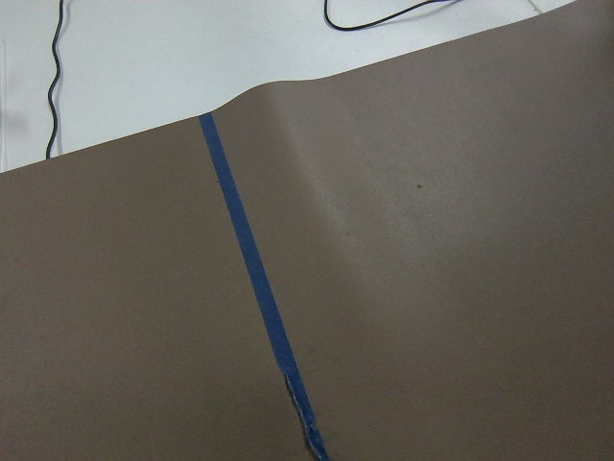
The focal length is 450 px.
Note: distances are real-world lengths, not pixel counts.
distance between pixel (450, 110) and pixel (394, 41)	23.0 centimetres.
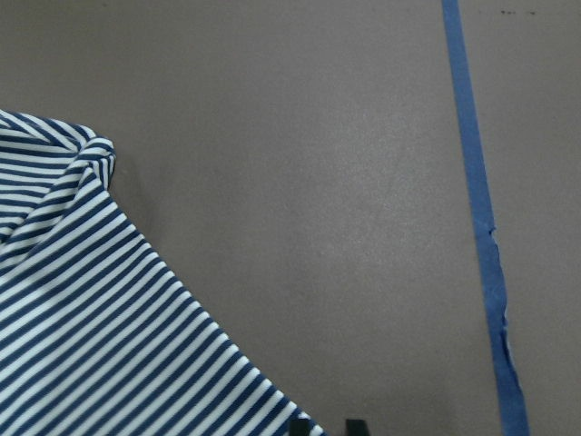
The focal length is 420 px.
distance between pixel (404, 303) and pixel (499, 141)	10.3 centimetres.
